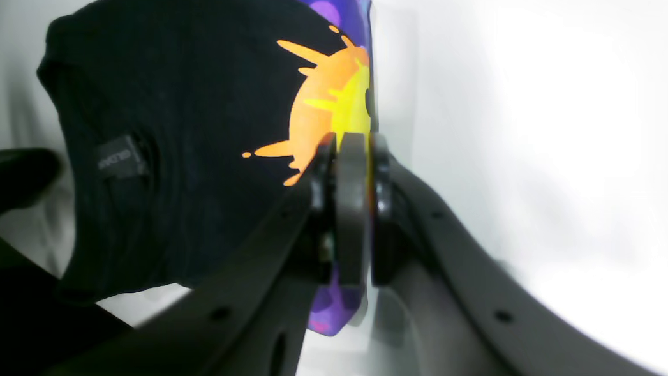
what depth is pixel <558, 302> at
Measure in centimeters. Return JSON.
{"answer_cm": 15}

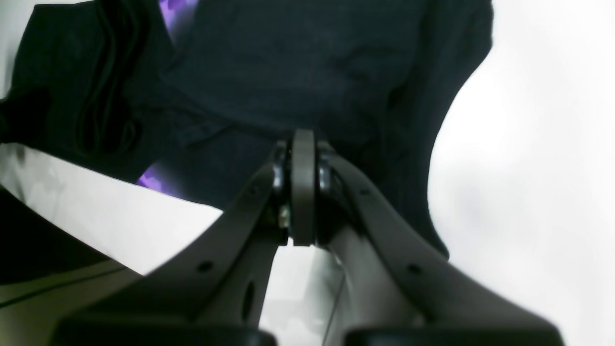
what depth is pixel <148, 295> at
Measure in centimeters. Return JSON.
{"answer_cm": 5}

